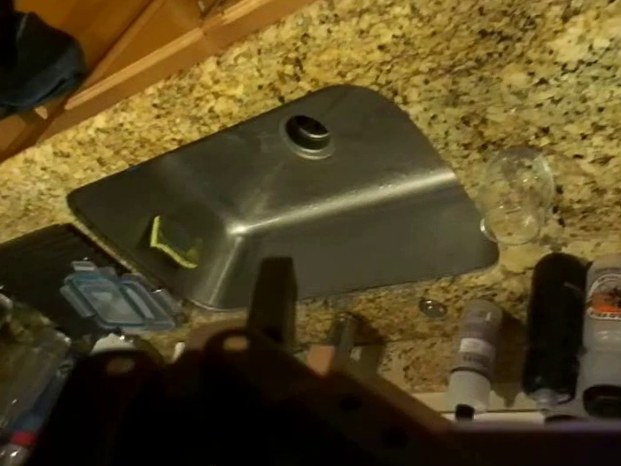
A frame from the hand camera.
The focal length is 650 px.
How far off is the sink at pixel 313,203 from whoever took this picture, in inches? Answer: Around 54.6 in
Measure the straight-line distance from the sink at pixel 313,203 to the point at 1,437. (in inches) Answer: Around 39.7 in
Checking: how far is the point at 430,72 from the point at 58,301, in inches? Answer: Around 44.1 in
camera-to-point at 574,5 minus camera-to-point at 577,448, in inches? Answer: Around 21.0 in
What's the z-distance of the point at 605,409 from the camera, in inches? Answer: Around 29.9 in
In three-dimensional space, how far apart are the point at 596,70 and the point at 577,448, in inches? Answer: Around 26.2 in
